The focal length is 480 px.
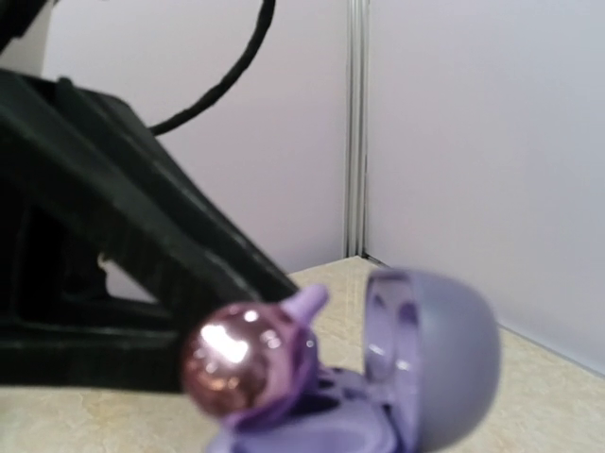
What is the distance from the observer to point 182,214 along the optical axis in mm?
91

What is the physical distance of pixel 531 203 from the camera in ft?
2.20

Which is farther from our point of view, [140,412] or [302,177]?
[302,177]

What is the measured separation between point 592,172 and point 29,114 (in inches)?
26.37

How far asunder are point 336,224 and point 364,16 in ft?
1.40

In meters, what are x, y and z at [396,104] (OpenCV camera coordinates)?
(0.184, -0.229, 0.874)

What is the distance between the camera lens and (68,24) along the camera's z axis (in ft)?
2.06

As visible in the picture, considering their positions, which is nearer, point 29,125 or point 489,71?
point 29,125

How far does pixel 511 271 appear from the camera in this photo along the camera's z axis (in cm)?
72.2

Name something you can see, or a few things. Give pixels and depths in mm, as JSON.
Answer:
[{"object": "shiny rose-metal ball", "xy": [236, 363], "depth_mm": 63}]

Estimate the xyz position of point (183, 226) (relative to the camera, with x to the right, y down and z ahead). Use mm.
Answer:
(-22, 0, 90)

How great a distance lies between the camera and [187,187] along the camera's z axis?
0.315 feet

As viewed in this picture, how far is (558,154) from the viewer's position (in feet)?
2.04

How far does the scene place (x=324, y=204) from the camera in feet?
3.24

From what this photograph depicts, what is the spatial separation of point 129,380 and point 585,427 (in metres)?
0.58

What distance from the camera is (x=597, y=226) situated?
1.926 feet

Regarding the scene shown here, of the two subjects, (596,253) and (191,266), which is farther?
(596,253)
